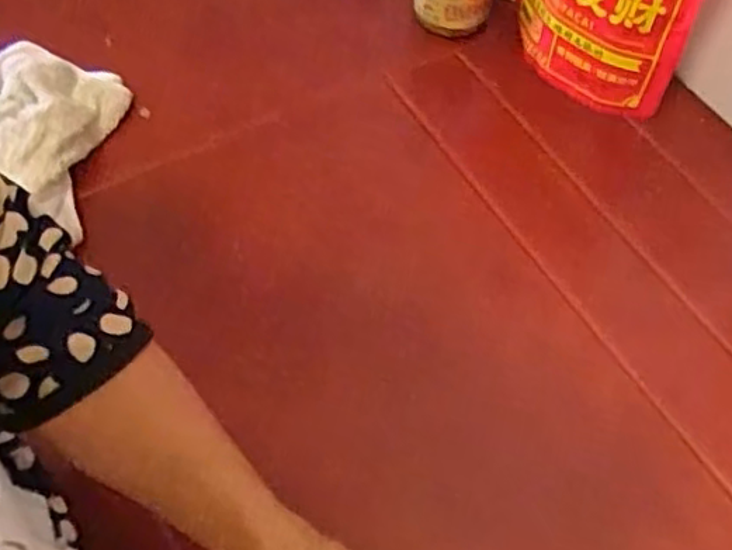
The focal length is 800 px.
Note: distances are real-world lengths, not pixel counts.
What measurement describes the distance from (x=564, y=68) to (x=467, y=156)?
0.115m

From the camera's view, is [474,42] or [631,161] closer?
[631,161]

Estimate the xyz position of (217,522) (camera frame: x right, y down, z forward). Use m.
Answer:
(-0.066, 0.110, 0.382)

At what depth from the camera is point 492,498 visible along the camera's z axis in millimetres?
486

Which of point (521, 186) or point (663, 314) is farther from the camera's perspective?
point (521, 186)

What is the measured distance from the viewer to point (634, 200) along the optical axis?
600 mm

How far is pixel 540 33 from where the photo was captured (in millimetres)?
638

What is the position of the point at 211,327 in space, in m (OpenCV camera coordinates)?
(-0.100, 0.033, 0.545)

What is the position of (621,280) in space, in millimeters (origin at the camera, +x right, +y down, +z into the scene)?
(182, 4, 560)

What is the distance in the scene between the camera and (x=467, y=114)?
0.645m

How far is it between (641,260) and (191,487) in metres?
0.353

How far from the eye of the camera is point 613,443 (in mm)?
494

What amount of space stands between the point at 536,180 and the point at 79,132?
0.335 m

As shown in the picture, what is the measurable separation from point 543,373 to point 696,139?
0.823 feet

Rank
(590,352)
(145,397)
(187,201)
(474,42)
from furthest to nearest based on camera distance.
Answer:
(474,42)
(187,201)
(590,352)
(145,397)

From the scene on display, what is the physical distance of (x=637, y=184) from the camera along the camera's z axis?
606 mm

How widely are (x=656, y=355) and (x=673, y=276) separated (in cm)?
7.1

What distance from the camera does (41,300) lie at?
1.195 ft

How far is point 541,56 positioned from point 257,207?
0.868 ft

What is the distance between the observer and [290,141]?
2.056 ft

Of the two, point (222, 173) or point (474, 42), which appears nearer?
point (222, 173)

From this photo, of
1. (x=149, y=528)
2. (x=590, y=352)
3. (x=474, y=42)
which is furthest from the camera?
(x=474, y=42)

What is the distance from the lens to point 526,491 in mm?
485
